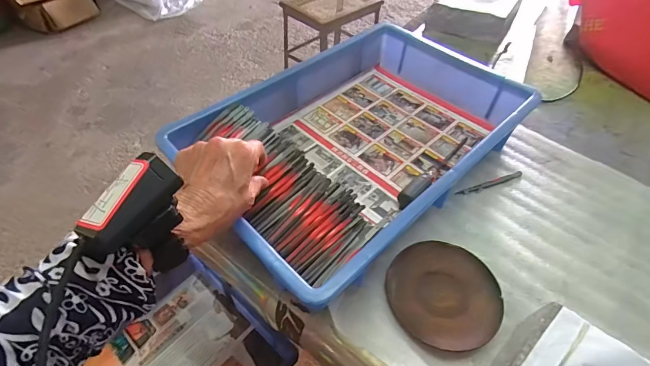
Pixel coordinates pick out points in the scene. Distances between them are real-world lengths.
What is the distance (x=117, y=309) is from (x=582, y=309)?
0.437 m

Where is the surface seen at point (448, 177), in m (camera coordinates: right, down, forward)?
(0.135, -0.005, 0.389)

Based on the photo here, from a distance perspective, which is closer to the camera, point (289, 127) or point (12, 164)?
point (289, 127)

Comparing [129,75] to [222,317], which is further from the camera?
[129,75]

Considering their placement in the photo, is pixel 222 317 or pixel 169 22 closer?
pixel 222 317

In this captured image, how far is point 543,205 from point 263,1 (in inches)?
78.95

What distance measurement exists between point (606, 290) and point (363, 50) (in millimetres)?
472

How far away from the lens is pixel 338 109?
0.571 metres

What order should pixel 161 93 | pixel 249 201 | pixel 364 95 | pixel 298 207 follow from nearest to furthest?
pixel 249 201
pixel 298 207
pixel 364 95
pixel 161 93

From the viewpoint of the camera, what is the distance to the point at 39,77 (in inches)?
59.42

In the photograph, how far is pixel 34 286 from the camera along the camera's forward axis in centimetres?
23.2

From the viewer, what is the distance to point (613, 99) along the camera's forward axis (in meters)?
0.616

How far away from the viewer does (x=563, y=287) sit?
39.1 centimetres

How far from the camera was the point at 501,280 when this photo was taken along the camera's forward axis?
1.282 ft

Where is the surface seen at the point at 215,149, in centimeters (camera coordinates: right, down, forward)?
(-9.7, -3.0, 31.4)

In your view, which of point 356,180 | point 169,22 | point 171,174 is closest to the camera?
point 171,174

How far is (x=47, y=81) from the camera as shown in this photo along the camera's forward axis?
4.906 ft

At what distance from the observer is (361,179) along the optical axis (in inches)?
18.88

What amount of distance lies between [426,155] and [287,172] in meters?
0.216

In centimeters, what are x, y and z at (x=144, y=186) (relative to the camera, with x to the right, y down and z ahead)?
(-12.3, 0.3, 24.3)

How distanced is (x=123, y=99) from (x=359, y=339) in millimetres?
1441

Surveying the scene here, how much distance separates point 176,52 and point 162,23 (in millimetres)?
279

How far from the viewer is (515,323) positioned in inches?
14.19
